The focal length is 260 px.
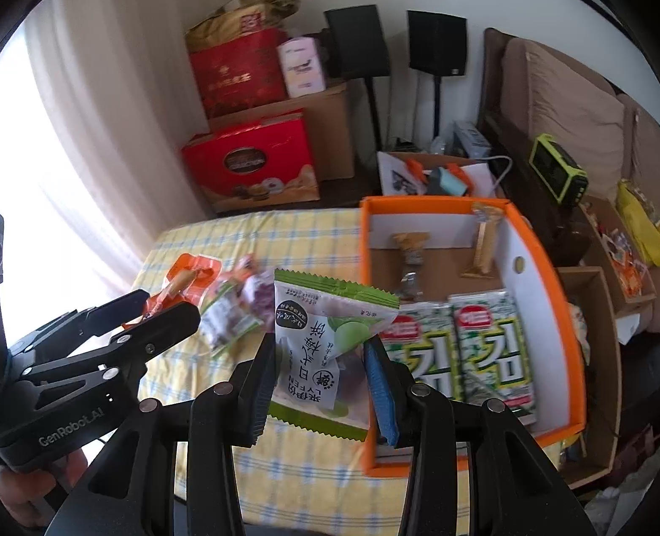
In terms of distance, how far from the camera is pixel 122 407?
58 millimetres

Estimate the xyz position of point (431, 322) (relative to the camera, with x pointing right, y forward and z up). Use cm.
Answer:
(9.7, 23.1, -5.1)

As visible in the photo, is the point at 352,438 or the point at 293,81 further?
the point at 293,81

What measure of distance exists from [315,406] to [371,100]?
2.697 ft

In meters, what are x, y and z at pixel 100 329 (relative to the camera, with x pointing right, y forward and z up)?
(-0.153, 0.118, -0.040)

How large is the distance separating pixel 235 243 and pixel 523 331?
14.91 inches

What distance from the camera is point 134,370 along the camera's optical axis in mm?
78

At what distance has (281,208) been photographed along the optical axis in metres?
0.681

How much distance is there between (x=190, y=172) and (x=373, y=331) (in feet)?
2.233

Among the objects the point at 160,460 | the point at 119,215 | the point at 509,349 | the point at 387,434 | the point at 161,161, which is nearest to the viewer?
the point at 160,460

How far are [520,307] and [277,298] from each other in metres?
0.249

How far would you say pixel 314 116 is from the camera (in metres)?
0.563

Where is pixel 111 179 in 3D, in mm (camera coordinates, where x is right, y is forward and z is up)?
(-366, 303, 153)

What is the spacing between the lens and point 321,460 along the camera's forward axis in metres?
0.178

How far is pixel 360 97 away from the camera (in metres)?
0.757

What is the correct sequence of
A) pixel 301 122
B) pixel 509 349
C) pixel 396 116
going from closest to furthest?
pixel 509 349 < pixel 301 122 < pixel 396 116

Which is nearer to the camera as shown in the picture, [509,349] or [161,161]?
[509,349]

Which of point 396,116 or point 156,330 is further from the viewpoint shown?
point 396,116

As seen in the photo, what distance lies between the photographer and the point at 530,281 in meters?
0.207

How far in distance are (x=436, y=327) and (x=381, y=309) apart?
0.466 ft

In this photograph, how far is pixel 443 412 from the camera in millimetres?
64

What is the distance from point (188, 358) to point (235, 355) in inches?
2.51

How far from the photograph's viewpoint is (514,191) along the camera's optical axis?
526 millimetres
